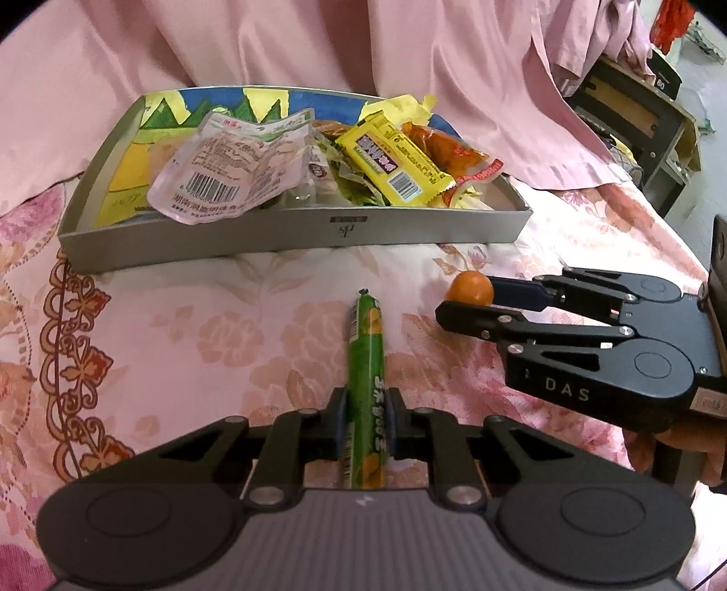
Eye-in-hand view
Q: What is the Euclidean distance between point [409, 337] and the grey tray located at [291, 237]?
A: Approximately 9.5 centimeters.
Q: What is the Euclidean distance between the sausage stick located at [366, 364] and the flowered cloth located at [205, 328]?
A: Approximately 9.0 centimeters.
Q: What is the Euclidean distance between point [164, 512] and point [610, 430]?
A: Approximately 27.4 centimeters.
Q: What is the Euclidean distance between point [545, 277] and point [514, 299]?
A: Approximately 2.6 centimeters.
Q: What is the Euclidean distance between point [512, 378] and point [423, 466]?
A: Approximately 6.0 centimeters.
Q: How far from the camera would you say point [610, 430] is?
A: Depth: 19.6 centimeters.
